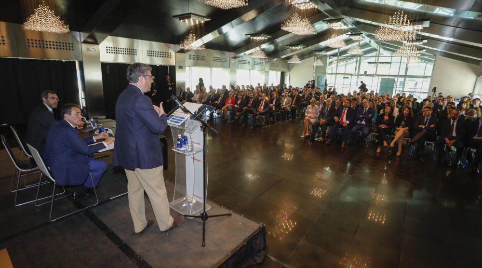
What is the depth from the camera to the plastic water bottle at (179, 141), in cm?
274.8
